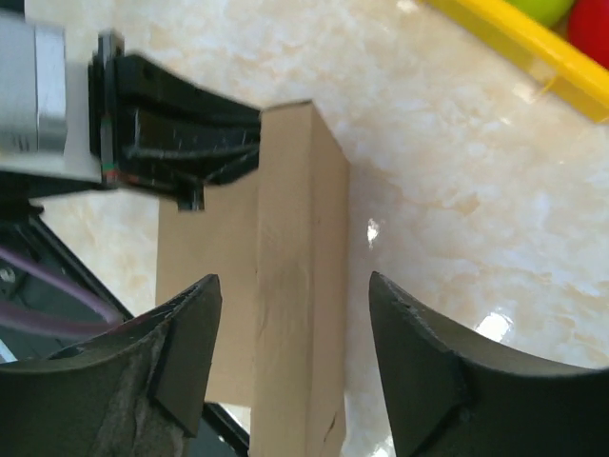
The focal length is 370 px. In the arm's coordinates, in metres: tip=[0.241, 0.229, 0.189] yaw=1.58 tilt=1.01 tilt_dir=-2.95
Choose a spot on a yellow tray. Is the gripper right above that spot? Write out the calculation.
Yellow tray: pixel (565, 71)
Spot straight below the gripper: (353, 277)
Offset right in the image ≈ 0.146 m
Offset up in the image ≈ 0.132 m
Image right, in the arm's axes = (cos(yaw), sin(yaw)) = (cos(1.58), sin(1.58)) = (-0.009, 1.000)
Image up, in the arm's axes = (-sin(yaw), cos(yaw)) = (-1.000, -0.009)
Move = offset right * image right + offset up * image up = 0.146 * (-0.009, 1.000) + 0.132 * (-1.000, -0.009) = (-0.133, 0.145) m
New position = tip + move = (0.241, 0.229) + (-0.133, 0.145) = (0.108, 0.374) m
Length of the move = sqrt((-0.133)^2 + 0.145^2) = 0.197 m
Lined up (within 0.02 m)? 0.197 >= 0.02, so no
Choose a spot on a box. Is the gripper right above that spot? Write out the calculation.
Box: pixel (269, 232)
Spot straight below the gripper: (353, 277)
Offset right in the image ≈ -0.029 m
Offset up in the image ≈ 0.025 m
Image right, in the arm's axes = (cos(yaw), sin(yaw)) = (cos(1.58), sin(1.58)) = (-0.009, 1.000)
Image up, in the arm's axes = (-sin(yaw), cos(yaw)) = (-1.000, -0.009)
Move = offset right * image right + offset up * image up = -0.029 * (-0.009, 1.000) + 0.025 * (-1.000, -0.009) = (-0.025, -0.029) m
New position = tip + move = (0.241, 0.229) + (-0.025, -0.029) = (0.216, 0.200) m
Length of the move = sqrt((-0.025)^2 + (-0.029)^2) = 0.038 m
Lined up (within 0.02 m)? 0.038 >= 0.02, so no
